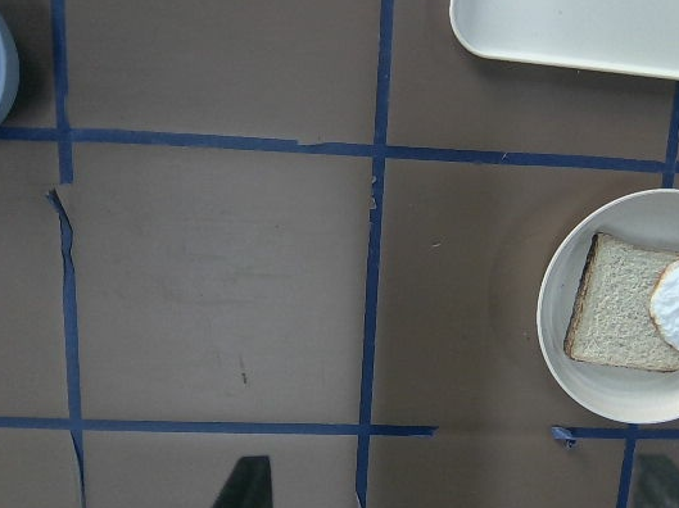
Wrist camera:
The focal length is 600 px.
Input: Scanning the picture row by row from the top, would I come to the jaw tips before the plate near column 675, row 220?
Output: no
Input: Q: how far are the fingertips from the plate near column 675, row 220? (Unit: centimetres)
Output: 40.4
